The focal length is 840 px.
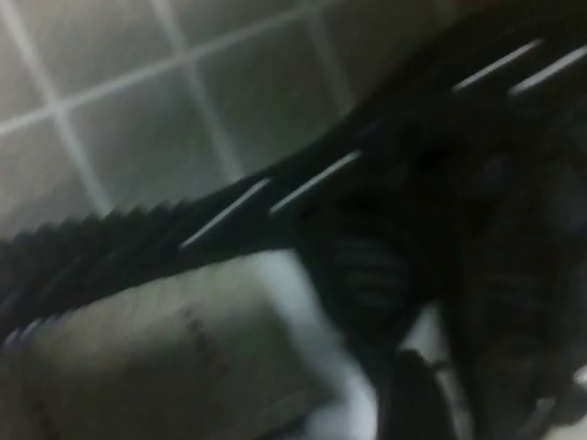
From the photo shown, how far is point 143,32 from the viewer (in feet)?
0.78

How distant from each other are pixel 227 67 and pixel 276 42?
16 mm

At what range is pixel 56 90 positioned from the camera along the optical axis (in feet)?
0.77

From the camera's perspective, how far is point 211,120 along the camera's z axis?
9.69 inches

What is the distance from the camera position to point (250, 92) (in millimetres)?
248

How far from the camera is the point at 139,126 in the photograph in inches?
9.51

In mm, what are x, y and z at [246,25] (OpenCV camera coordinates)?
(-14, -56, 245)

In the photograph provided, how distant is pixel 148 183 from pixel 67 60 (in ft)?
0.13

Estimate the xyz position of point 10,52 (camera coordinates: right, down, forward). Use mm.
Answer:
(-78, -46, 231)

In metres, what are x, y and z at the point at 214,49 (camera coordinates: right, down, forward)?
(-0.023, -0.049, 0.244)

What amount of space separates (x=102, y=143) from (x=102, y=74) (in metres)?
0.02

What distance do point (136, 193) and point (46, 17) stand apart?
54 millimetres

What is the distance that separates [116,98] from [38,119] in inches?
0.88

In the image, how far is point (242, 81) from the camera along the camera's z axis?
0.810 feet

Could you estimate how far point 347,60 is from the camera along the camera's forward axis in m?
0.25

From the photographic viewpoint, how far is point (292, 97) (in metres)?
0.25

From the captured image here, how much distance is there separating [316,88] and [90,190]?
73mm

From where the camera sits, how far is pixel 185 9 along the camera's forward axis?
0.789 feet
